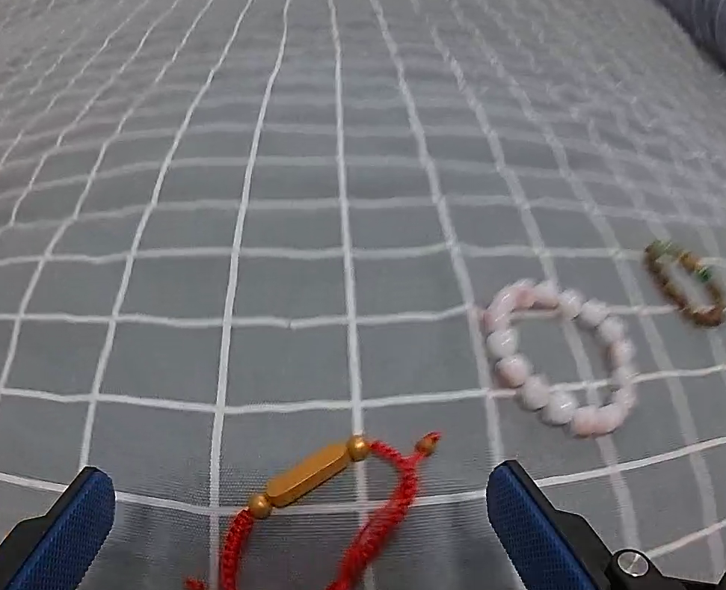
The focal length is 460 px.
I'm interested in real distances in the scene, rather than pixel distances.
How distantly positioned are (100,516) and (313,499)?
0.069 metres

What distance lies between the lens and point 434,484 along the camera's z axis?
0.143 m

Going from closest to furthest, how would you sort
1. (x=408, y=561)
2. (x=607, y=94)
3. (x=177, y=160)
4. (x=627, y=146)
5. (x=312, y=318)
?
1. (x=408, y=561)
2. (x=312, y=318)
3. (x=177, y=160)
4. (x=627, y=146)
5. (x=607, y=94)

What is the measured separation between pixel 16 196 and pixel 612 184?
0.388 m

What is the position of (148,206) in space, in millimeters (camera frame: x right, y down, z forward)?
(-109, -48, 216)

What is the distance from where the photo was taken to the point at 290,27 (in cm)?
39.5

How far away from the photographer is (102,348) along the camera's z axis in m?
0.162

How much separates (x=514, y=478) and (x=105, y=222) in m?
0.216

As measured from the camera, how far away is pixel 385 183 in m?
0.240

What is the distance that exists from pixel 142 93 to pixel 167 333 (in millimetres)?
240

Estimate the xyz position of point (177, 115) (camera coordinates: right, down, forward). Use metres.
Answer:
(-0.121, -0.126, 0.279)

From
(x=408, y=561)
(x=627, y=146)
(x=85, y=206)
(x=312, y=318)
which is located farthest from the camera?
(x=627, y=146)

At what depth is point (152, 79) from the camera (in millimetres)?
321

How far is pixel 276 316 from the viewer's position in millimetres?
180

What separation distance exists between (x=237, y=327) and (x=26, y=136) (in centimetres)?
27.0

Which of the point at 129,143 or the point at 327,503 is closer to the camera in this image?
the point at 327,503

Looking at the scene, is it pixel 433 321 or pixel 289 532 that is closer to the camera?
pixel 289 532

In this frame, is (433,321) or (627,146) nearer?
(433,321)

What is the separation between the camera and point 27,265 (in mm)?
185

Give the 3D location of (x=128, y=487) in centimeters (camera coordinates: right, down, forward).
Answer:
(-7.8, 6.4, 13.0)

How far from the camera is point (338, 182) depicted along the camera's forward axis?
23.8 centimetres

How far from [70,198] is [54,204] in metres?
0.010

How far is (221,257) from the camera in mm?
197
